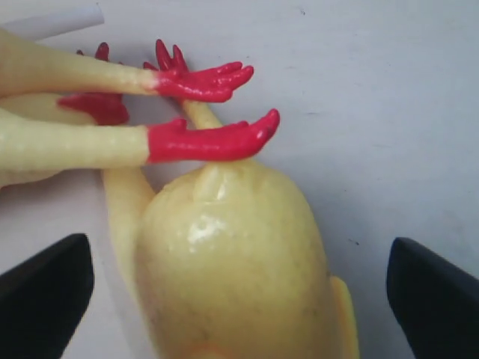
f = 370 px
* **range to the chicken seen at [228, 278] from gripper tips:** 1.5cm
